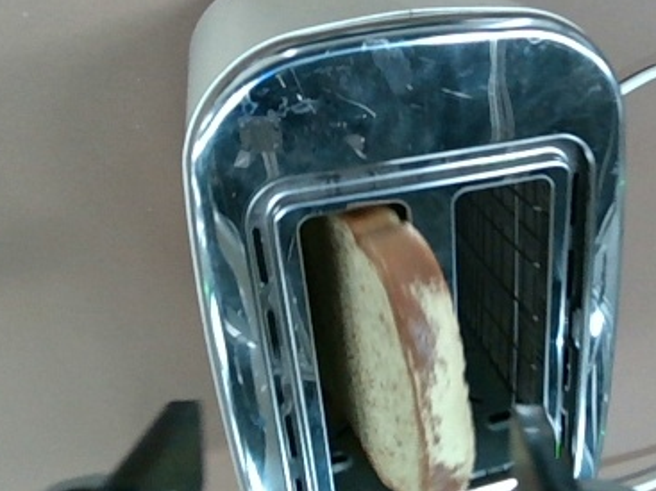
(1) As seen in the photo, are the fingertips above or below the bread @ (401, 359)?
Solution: below
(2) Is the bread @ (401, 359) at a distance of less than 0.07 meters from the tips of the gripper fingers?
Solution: yes
